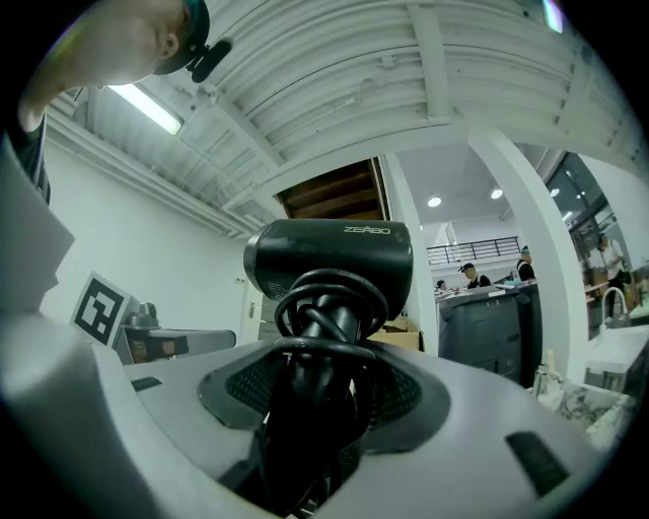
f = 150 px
Measured from the camera, the farther of pixel (x=397, y=188) and pixel (x=206, y=228) is pixel (x=206, y=228).
Pixel (x=364, y=213) sits 1.88 m from the camera.
The distance from the camera to pixel (x=424, y=213) is 5.04 m.
Between pixel (x=282, y=222) and pixel (x=211, y=163), the greater distance from the camera belongs to pixel (x=211, y=163).
